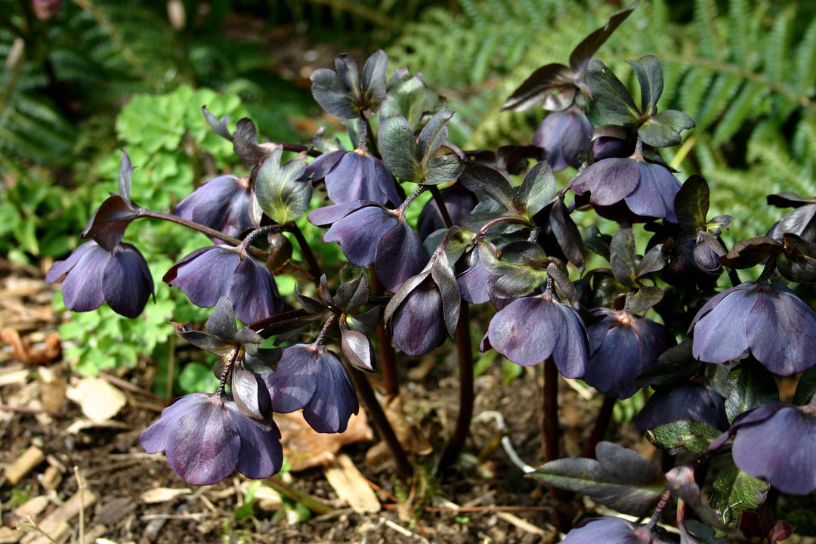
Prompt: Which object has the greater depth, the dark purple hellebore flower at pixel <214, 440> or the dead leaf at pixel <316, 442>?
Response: dead leaf

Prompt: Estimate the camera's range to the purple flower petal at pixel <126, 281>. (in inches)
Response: 19.5

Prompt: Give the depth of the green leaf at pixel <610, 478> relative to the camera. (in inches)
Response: 16.8

